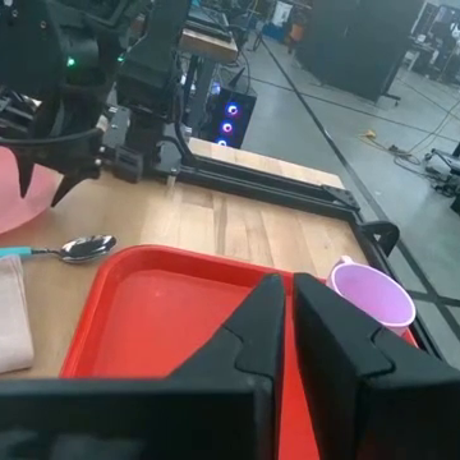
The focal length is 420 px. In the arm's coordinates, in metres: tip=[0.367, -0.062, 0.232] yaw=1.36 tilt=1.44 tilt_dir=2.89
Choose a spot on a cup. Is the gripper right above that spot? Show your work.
Cup: at (359, 283)
Spot straight below the gripper: below the image
Offset right in the image ~ 0.151 m
Offset up in the image ~ 0.262 m
Image right, in the arm's axes = (cos(yaw), sin(yaw)) = (cos(1.36), sin(1.36)) = (0.209, 0.978)
Image up, in the arm's axes = (-sin(yaw), cos(yaw)) = (-0.978, 0.209)
Move = offset right * image right + offset up * image up = 0.151 * (0.209, 0.978) + 0.262 * (-0.978, 0.209) = (-0.225, 0.202) m
Target = tip + move = (0.367, -0.062) + (-0.225, 0.202) = (0.142, 0.140) m
Length of the move = sqrt((-0.225)**2 + 0.202**2) = 0.302 m
Lined up (within 0.02 m)? 0.302 >= 0.02, so no
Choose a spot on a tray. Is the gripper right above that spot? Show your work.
Tray: at (169, 291)
Spot straight below the gripper: below the image
Offset right in the image ~ -0.033 m
Offset up in the image ~ 0.271 m
Image right, in the arm's axes = (cos(yaw), sin(yaw)) = (cos(1.36), sin(1.36)) = (0.209, 0.978)
Image up, in the arm's axes = (-sin(yaw), cos(yaw)) = (-0.978, 0.209)
Move = offset right * image right + offset up * image up = -0.033 * (0.209, 0.978) + 0.271 * (-0.978, 0.209) = (-0.272, 0.024) m
Target = tip + move = (0.367, -0.062) + (-0.272, 0.024) = (0.095, -0.038) m
Length of the move = sqrt((-0.272)**2 + 0.024**2) = 0.273 m
Lined up (within 0.02 m)? 0.273 >= 0.02, so no
